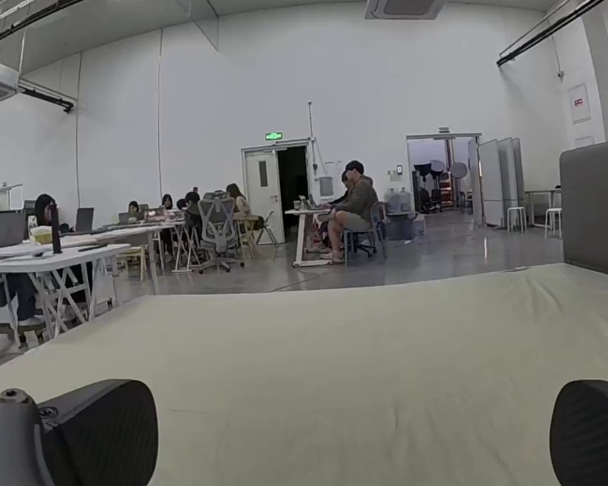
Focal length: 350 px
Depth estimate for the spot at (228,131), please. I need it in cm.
I'd say 713 centimetres.
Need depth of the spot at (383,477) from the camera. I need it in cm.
The camera is 40 centimetres from the spot at (383,477).
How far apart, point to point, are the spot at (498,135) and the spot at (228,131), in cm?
Roughly 596 centimetres.
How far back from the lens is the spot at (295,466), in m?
Roughly 0.45 metres from the viewpoint.
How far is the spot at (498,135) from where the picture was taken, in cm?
Roughly 672 centimetres from the viewpoint.
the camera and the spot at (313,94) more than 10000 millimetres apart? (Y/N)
N
